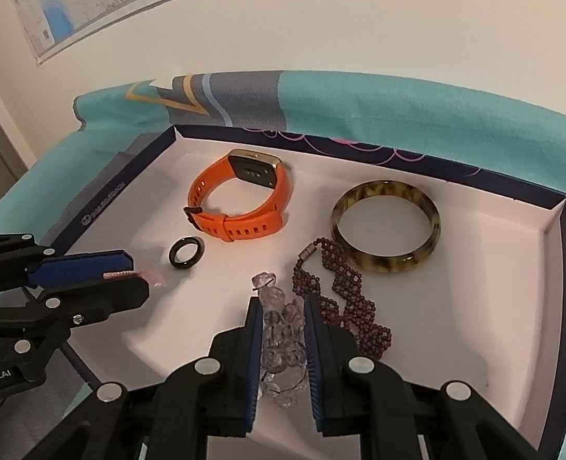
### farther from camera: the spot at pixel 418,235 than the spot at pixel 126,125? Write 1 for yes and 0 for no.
0

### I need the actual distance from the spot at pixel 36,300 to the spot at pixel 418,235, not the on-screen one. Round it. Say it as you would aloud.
eight inches

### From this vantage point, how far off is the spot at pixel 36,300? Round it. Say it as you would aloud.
four inches

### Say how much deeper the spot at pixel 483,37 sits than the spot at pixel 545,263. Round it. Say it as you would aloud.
one inch

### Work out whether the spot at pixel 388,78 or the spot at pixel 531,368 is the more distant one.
the spot at pixel 388,78

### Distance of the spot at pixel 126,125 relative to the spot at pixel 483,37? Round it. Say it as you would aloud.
seventeen inches

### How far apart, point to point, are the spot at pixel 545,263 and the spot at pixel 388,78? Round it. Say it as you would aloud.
seven inches

